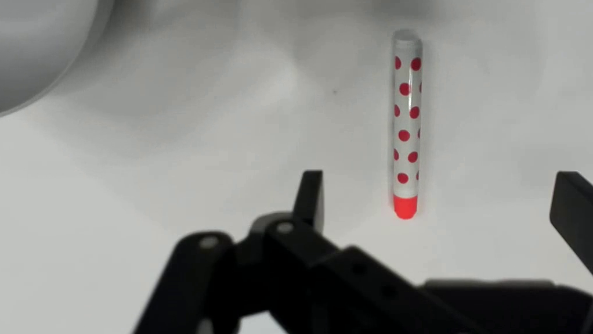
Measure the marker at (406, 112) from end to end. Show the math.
Actual size ~ 13.4 cm
Opposite edges: (406, 219), (407, 31)
Apparent size = sqrt((407 - 406)**2 + (219 - 31)**2) = 188 px
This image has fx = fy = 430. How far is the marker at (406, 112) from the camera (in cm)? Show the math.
Depth = focal length * actual size / apparent size = 430 * 13.4 / 188 = 30.6 cm
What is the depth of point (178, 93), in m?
0.278
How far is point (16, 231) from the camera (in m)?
0.314
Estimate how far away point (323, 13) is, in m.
0.262
